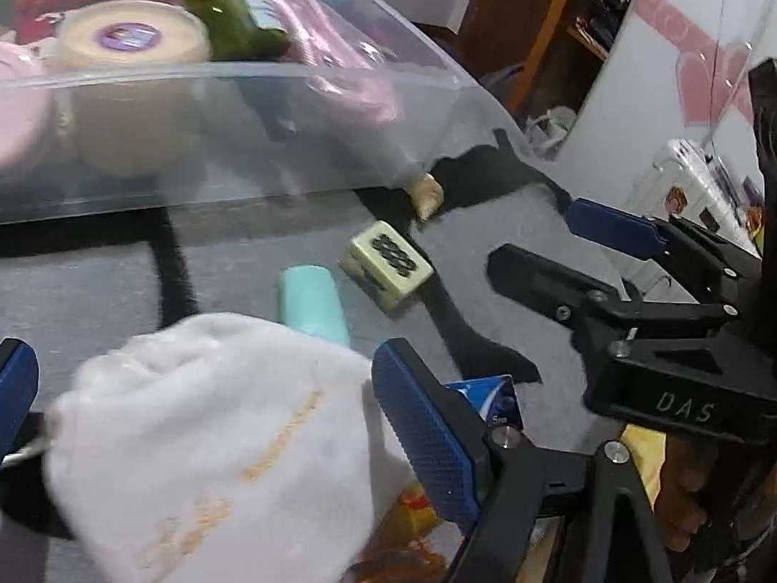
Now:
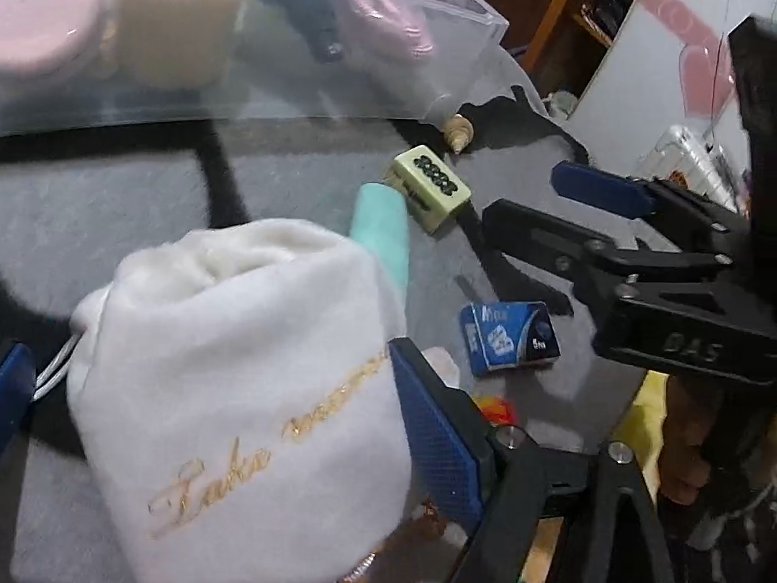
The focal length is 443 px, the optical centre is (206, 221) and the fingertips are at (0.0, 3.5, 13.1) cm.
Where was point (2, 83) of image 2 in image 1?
out of view
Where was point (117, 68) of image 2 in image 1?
[77, 153]
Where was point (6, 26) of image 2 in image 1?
out of view
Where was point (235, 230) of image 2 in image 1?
[175, 328]
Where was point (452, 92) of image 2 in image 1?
[419, 157]
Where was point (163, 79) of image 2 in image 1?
[120, 167]
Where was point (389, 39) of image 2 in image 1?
[349, 113]
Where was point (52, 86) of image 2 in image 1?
[13, 183]
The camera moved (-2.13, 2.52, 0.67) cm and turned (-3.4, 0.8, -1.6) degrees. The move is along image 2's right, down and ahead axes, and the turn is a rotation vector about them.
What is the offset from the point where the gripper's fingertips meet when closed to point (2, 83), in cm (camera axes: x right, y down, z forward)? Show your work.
Match in image 1: out of view, so can't triangulate
Depth by eye ≈ 15.1 cm
Right of the camera ≈ -7.8 cm
Down from the camera ≈ -5.3 cm
From the fingertips = (right, down, depth) - fingertips = (-7.8, -5.3, 15.1) - (0.0, 3.5, 13.1) = (-7.8, -8.8, 2.0) cm
Between the fingers? no
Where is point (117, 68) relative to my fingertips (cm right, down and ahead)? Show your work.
Match in image 1: (77, 153)
Lens distortion: too large to triangulate
Depth by eye ≈ 16.0 cm
Right of the camera ≈ -3.4 cm
Down from the camera ≈ -5.8 cm
From the fingertips = (right, down, depth) - fingertips = (-3.4, -5.8, 16.0) - (0.0, 3.5, 13.1) = (-3.4, -9.3, 2.9) cm
Between the fingers? no
